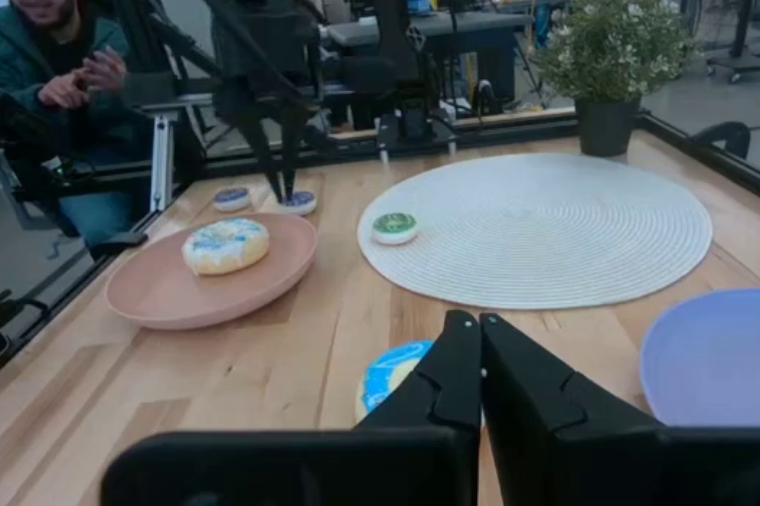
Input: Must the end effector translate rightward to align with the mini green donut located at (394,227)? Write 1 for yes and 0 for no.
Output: 0
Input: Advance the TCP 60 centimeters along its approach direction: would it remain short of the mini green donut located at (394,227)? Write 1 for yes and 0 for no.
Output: 0
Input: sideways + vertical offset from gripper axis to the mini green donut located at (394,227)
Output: left by 4.9 centimeters; down by 9.6 centimeters
